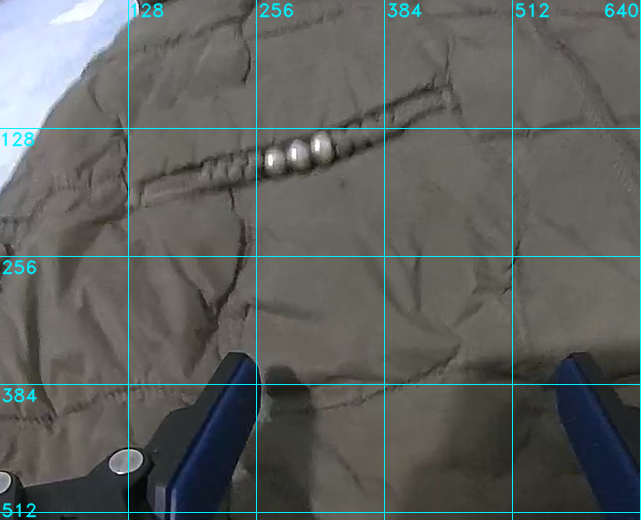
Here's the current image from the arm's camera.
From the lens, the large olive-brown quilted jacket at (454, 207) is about 0.153 metres away.
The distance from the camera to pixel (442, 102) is 0.183 metres.
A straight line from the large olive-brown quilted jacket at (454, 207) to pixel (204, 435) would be 0.106 metres long.
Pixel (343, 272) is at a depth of 0.151 metres.
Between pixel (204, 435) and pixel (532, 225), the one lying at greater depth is pixel (532, 225).
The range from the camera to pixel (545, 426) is 0.109 metres.
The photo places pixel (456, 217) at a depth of 0.151 metres.
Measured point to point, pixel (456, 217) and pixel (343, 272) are 0.040 metres apart.
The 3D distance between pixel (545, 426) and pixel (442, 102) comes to 0.129 metres.
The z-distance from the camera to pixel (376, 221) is 0.159 metres.
